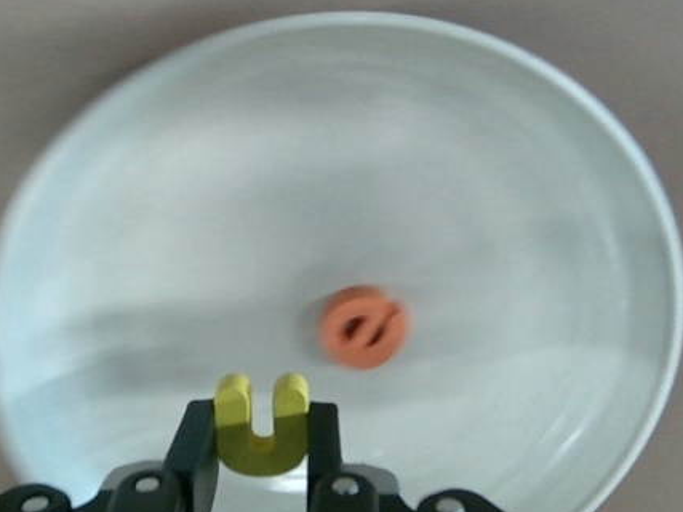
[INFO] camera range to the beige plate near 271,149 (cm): 17.1
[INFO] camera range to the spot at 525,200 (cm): 18.5
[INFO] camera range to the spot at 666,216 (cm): 16.9
